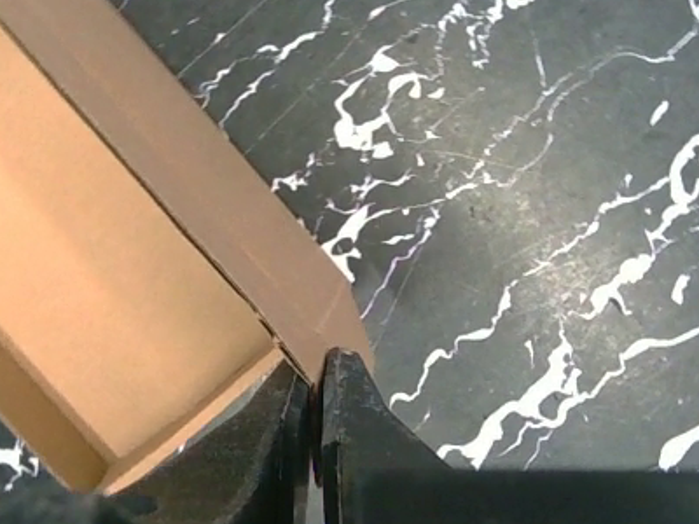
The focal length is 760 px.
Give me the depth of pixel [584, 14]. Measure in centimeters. 29.0
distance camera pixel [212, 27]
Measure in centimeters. 30.4
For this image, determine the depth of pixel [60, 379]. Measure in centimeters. 32.1
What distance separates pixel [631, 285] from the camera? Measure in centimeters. 29.8
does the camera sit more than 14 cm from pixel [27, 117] yes
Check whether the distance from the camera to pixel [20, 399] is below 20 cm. no
